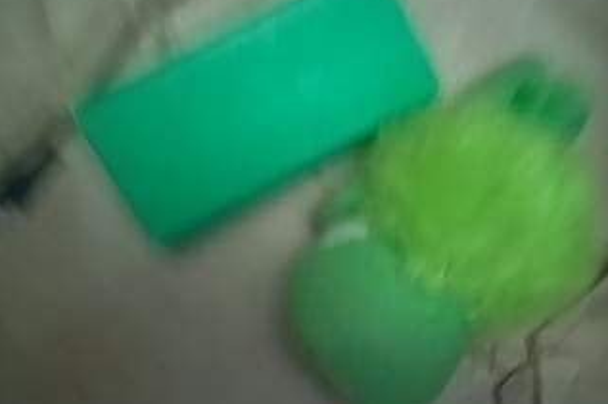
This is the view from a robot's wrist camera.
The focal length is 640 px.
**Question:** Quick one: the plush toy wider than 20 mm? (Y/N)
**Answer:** Y.

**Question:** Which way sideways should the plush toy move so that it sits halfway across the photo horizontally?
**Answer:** left

